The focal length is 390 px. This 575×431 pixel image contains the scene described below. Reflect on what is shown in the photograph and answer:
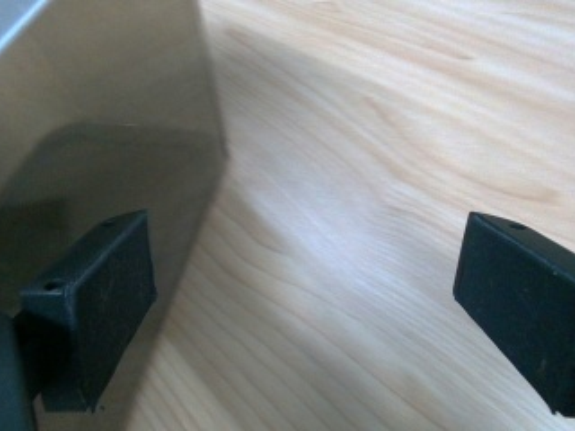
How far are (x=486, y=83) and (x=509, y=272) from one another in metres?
0.157

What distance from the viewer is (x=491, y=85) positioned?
205 millimetres

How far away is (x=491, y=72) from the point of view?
8.29 inches

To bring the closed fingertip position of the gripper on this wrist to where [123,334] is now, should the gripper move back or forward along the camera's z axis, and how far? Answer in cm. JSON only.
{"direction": "back", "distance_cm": 3.3}

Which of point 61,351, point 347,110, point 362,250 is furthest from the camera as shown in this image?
point 347,110

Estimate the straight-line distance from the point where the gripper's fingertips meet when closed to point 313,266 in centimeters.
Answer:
5.2

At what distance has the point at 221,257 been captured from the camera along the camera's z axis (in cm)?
16.9

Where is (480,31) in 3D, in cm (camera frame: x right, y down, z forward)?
(11.1, -10.6, 23.0)

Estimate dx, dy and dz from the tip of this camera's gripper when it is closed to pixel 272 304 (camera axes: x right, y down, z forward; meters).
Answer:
(-0.009, 0.029, 0.042)

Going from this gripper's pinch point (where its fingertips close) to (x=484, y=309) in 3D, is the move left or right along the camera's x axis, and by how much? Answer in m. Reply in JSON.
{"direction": "right", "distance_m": 0.043}

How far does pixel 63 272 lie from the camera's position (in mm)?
68

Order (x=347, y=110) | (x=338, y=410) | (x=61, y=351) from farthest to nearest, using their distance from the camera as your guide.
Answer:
1. (x=347, y=110)
2. (x=338, y=410)
3. (x=61, y=351)

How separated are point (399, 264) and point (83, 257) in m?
0.120

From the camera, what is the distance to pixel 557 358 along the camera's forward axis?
0.072m

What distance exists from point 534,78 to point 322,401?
0.620 ft

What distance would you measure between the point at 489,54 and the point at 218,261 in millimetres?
184

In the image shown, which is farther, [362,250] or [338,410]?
[362,250]

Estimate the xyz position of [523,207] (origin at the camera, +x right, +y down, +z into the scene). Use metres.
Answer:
(0.097, -0.003, 0.165)

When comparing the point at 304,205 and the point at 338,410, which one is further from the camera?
the point at 304,205

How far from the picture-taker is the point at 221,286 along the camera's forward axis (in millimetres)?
161

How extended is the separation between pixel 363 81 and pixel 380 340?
5.57 inches

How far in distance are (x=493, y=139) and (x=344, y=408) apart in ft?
0.451

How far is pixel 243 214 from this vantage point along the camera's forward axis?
180 millimetres

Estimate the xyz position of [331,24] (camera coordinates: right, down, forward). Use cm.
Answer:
(2.8, -12.3, 25.3)

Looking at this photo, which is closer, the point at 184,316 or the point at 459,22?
the point at 184,316

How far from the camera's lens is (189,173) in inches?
7.43

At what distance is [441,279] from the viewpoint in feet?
0.501
